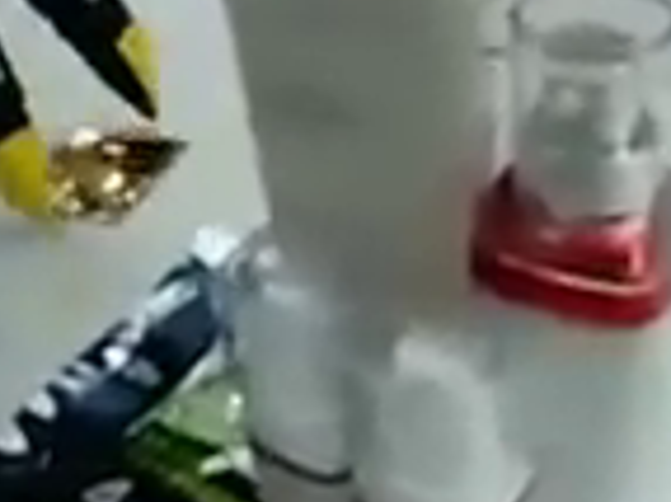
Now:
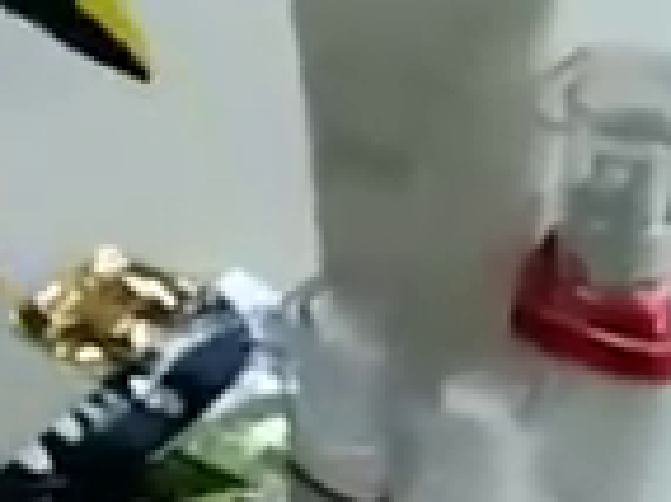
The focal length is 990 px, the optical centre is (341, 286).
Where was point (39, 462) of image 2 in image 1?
[14, 442]
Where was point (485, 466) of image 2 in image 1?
[449, 429]
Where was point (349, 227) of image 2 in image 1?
[293, 177]
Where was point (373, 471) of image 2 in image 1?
[333, 440]
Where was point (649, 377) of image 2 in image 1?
[624, 321]
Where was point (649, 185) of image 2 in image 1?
[609, 108]
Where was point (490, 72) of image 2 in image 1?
out of view
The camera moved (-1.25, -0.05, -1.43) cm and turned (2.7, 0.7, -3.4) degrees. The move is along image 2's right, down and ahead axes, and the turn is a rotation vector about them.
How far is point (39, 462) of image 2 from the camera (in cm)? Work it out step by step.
Same point in image 1: (14, 442)
Lens distortion: too large to triangulate
Depth by eye ~ 32.1 cm
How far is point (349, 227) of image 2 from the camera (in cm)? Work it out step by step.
Same point in image 1: (293, 177)
Lens distortion: small
With the camera's turn undone = (293, 177) rotated by (-2.7, -0.7, 3.4) degrees = (286, 221)
Disparity in x = 286 - 349 = -63 px
Pixels from centre = 286 - 341 = -55 px
Depth = (focal length * move right - pixels from centre * move ahead) / disparity = (990 * (-1.25) - (-55) * (-1.43)) / (-63) = (-1237.5 - 78.65) / (-63) = -1316.15 / (-63) = 20.9 cm
